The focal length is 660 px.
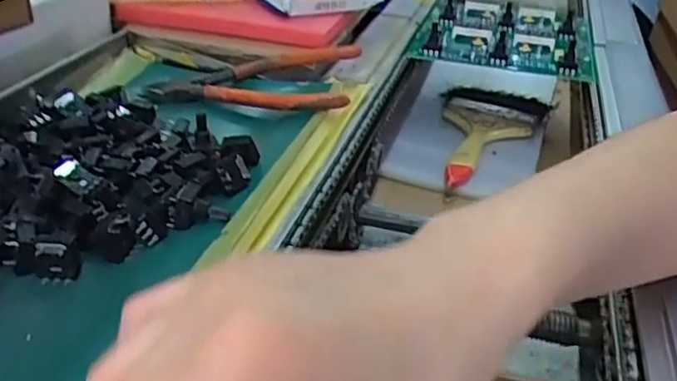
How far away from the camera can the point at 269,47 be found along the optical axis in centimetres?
57.6

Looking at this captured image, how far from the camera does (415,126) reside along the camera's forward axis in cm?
70.5

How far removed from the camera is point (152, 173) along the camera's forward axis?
0.36 meters

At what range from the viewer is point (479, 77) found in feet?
2.46

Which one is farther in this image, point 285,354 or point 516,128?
point 516,128

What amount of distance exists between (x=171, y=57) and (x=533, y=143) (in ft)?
1.22

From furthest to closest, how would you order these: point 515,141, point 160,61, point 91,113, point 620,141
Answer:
point 515,141 → point 160,61 → point 91,113 → point 620,141

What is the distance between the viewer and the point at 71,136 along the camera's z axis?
15.92 inches

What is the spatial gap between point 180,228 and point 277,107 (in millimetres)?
154

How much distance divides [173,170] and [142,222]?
0.05 metres

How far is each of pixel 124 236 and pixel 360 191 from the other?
0.24 meters

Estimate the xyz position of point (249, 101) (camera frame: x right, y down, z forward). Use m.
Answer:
(-0.062, -0.063, 0.467)

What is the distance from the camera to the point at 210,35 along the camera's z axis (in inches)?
23.53

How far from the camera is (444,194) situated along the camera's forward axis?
1.953 ft

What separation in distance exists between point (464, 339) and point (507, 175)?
0.47 metres

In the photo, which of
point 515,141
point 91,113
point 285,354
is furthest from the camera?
point 515,141

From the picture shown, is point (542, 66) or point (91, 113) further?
point (542, 66)

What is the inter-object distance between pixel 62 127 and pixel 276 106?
0.14m

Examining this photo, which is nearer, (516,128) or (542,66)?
(542,66)

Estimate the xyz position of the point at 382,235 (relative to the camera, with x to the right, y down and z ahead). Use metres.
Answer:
(0.035, 0.036, 0.529)

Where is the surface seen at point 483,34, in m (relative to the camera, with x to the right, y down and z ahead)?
(0.143, -0.153, 0.652)

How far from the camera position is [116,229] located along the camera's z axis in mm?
321

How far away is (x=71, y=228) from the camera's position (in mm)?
321
